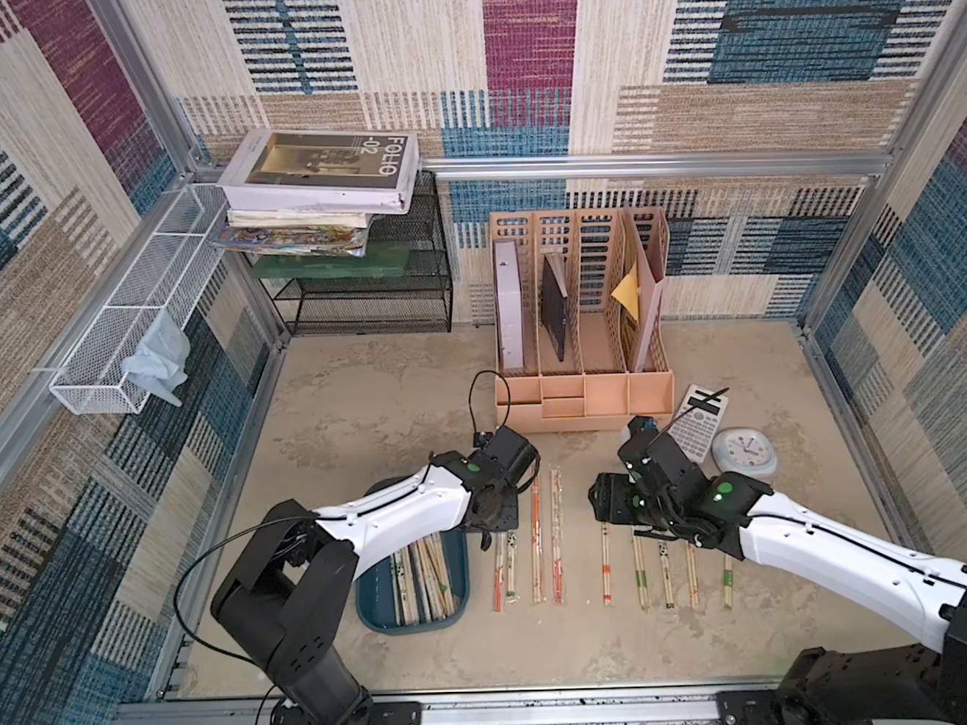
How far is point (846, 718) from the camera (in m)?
0.613
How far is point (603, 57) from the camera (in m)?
0.841
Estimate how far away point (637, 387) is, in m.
1.042
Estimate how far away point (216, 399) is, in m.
1.039
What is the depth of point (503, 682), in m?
0.795
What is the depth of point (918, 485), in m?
0.954
